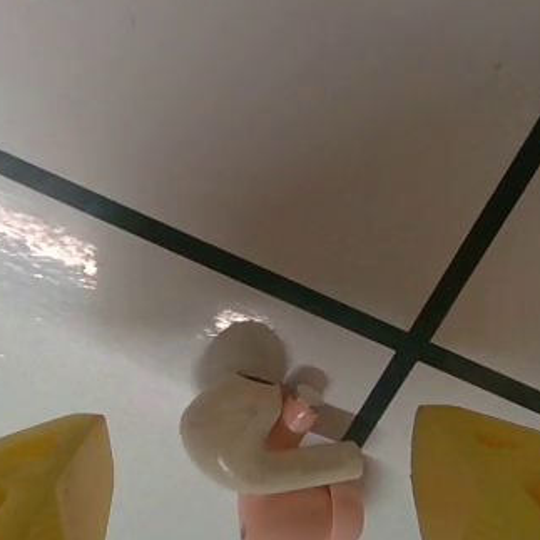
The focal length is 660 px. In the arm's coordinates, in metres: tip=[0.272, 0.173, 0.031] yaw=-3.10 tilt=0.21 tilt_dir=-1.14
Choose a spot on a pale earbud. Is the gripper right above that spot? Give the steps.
Pale earbud: at (228, 423)
Where the gripper would land: (265, 378)
Error right in the image ≈ -0.005 m
Error up in the image ≈ -0.007 m
Image right, in the arm's axes = (cos(yaw), sin(yaw)) = (cos(-3.10), sin(-3.10)) = (-0.999, -0.042)
Image up, in the arm's axes = (-sin(yaw), cos(yaw)) = (0.042, -0.999)
Move = error right × image right + error up × image up = -0.005 × (-0.999, -0.042) + (-0.007) × (0.042, -0.999) = (0.005, 0.007) m
Goal = tip + move = (0.272, 0.173) + (0.005, 0.007) = (0.277, 0.180) m
Length of the move = √(0.005² + 0.007²) = 0.009 m
Lined up (within 0.02 m)? 0.009 < 0.02, so yes
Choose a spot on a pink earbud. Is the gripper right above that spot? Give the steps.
Pink earbud: at (295, 527)
Where the gripper would land: (265, 378)
Error right in the image ≈ 0.005 m
Error up in the image ≈ -0.024 m
Image right, in the arm's axes = (cos(yaw), sin(yaw)) = (cos(-3.10), sin(-3.10)) = (-0.999, -0.042)
Image up, in the arm's axes = (-sin(yaw), cos(yaw)) = (0.042, -0.999)
Move = error right × image right + error up × image up = 0.005 × (-0.999, -0.042) + (-0.024) × (0.042, -0.999) = (-0.006, 0.024) m
Goal = tip + move = (0.272, 0.173) + (-0.006, 0.024) = (0.266, 0.197) m
Length of the move = √((-0.006)² + 0.024²) = 0.025 m
Lined up (within 0.02 m)? 0.025 ≥ 0.02, so no
